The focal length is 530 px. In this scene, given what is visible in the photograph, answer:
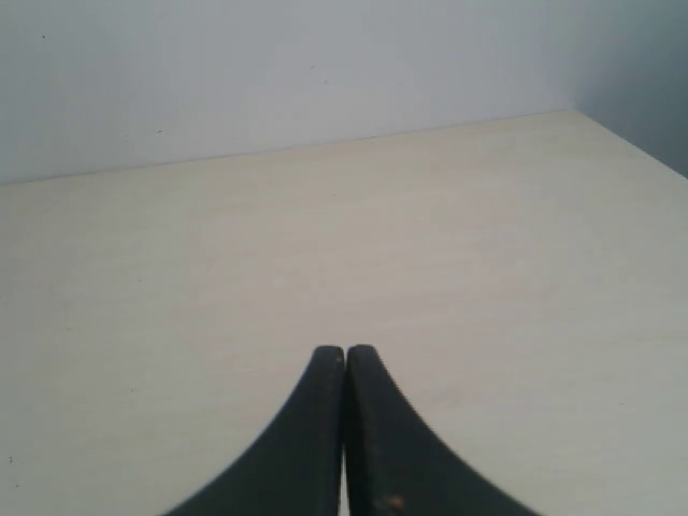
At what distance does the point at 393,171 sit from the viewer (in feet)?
1.99

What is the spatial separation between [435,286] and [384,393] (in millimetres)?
340

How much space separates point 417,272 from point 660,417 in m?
0.20

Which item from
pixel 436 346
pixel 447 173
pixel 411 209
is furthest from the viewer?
pixel 447 173

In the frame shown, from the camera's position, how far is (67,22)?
0.57 metres

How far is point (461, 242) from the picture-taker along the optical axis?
47.7 centimetres

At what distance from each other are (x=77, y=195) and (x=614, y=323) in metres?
0.56

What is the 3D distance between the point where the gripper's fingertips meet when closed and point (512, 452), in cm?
22.2

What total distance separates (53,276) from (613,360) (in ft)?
1.49

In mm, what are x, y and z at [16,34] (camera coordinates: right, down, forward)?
(-347, -216, 569)

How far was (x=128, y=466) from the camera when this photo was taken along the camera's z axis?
1.019 feet

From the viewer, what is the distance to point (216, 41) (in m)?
0.60

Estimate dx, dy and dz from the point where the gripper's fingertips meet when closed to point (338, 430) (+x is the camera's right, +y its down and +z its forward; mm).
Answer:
(0, 0, -32)

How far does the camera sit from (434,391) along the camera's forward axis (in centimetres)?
33.8

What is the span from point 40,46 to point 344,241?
400mm

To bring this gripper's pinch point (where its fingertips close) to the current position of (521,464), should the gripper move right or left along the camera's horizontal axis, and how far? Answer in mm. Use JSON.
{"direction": "right", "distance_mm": 99}

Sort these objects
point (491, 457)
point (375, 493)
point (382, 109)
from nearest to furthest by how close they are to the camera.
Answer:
1. point (375, 493)
2. point (491, 457)
3. point (382, 109)

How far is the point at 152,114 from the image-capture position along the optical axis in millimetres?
639

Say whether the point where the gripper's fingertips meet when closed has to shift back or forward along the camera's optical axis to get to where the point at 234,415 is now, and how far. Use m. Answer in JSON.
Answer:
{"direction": "forward", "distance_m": 0.214}

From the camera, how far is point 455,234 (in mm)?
487

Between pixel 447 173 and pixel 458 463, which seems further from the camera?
pixel 447 173

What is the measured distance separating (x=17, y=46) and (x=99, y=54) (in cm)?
8.3

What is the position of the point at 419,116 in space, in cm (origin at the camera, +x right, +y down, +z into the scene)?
(10.0, -15.7, 68.8)

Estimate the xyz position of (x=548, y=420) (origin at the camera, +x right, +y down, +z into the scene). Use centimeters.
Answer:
(12.2, 10.8, 31.6)

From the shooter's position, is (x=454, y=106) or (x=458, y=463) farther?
(x=454, y=106)

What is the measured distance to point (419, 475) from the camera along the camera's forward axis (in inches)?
2.75

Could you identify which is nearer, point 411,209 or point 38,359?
point 38,359
